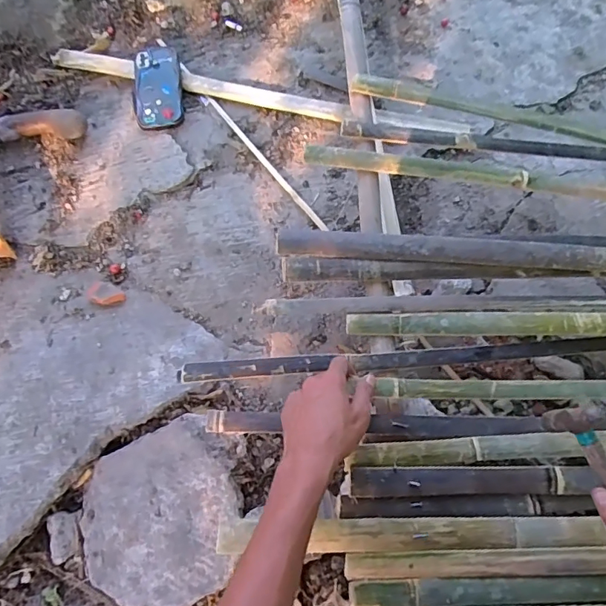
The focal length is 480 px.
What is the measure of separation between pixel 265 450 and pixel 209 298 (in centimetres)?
23.9

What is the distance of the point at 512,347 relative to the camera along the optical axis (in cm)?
63.1

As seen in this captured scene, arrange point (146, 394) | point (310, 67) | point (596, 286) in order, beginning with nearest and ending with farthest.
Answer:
1. point (146, 394)
2. point (596, 286)
3. point (310, 67)

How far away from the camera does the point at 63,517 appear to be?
594 millimetres

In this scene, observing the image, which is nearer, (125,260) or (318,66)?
(125,260)

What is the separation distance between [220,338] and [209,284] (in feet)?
0.303

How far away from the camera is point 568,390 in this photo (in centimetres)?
58.5

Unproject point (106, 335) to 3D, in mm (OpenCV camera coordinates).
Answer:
(-283, 46, 698)

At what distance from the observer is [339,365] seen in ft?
1.814

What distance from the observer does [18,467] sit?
1.941 feet

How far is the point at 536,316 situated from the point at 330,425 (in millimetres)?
325

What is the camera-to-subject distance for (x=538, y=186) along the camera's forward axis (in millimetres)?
718

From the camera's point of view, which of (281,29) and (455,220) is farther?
(281,29)

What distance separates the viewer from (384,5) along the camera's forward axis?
980 mm

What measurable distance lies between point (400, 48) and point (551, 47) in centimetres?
28.6

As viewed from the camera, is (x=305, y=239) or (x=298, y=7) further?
(x=298, y=7)

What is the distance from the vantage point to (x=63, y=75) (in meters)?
0.912

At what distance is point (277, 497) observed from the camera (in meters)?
0.430

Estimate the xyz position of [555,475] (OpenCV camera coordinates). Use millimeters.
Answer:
(293, 200, 563)

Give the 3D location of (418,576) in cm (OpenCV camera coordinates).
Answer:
(12.5, 29.5, 52.6)

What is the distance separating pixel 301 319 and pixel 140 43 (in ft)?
2.217

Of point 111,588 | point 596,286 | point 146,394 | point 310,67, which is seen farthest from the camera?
point 310,67

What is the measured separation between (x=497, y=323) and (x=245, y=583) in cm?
43.0
